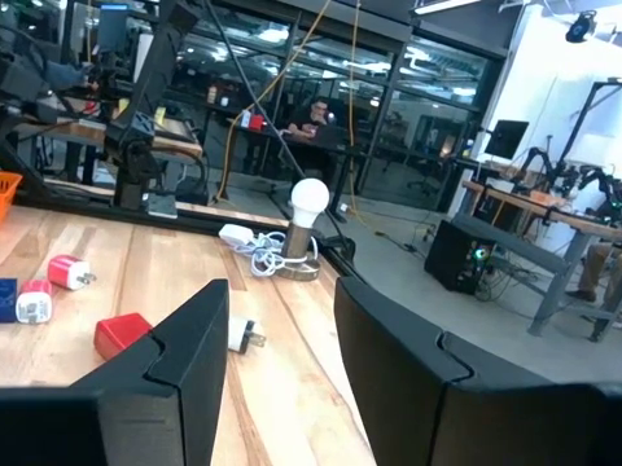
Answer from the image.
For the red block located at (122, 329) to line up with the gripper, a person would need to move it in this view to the right.
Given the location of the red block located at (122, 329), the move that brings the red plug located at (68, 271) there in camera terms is 87 millimeters to the right, 46 millimeters down and 83 millimeters back.
